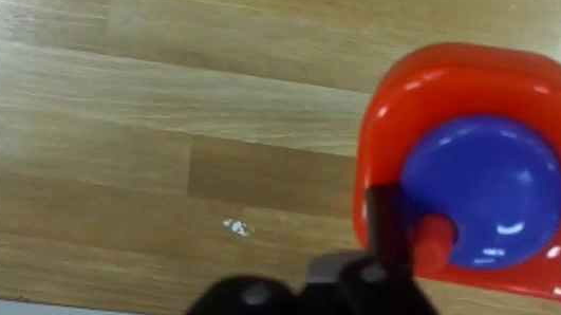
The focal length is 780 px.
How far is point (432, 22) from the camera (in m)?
0.310
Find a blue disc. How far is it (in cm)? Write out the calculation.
Position in the image: (483, 178)
Edge pixels: (427, 135), (546, 245)
Apparent span = √((546 − 427)² + (245 − 135)²) = 162 px
Actual span ≈ 3.4 cm
Distance = focal length × actual span ÷ apparent span = 780 × 3.4 ÷ 162 = 16.4 cm
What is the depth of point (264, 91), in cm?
31.6
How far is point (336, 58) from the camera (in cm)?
31.3
